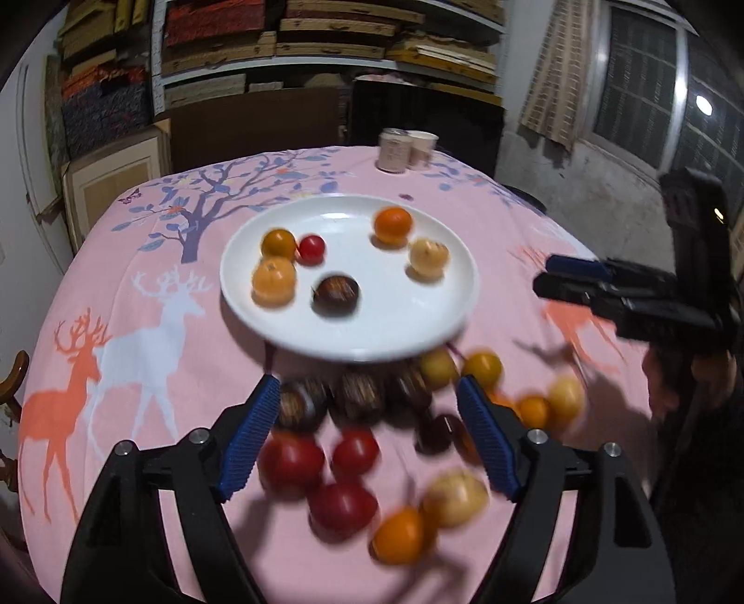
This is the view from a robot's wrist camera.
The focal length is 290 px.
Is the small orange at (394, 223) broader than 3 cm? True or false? true
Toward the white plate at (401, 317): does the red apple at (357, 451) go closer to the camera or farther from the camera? farther
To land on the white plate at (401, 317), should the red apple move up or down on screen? up
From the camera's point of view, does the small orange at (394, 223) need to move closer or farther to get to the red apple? closer
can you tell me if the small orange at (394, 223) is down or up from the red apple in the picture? up
